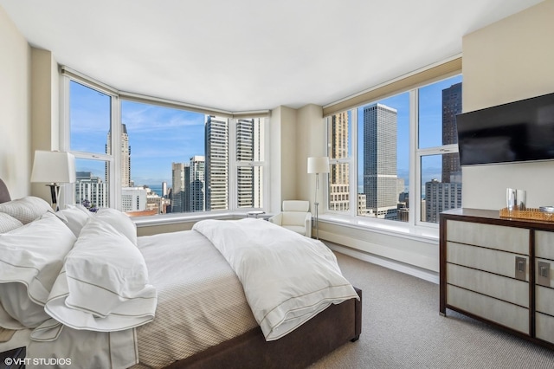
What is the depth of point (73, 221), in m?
1.756
